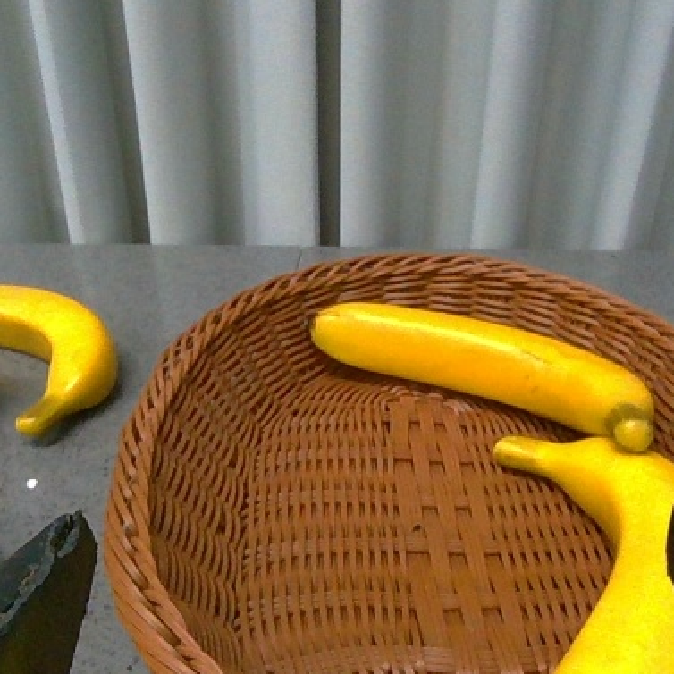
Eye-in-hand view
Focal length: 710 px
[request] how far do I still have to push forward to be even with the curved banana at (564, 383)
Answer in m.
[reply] 0.218m
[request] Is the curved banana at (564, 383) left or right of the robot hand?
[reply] right
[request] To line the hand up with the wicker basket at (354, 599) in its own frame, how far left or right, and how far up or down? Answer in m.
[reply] right: 0.013m / down: 0.149m
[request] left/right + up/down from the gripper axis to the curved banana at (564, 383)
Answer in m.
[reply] right: 0.118m / down: 0.110m
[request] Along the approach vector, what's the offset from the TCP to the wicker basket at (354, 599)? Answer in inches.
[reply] 4.7in
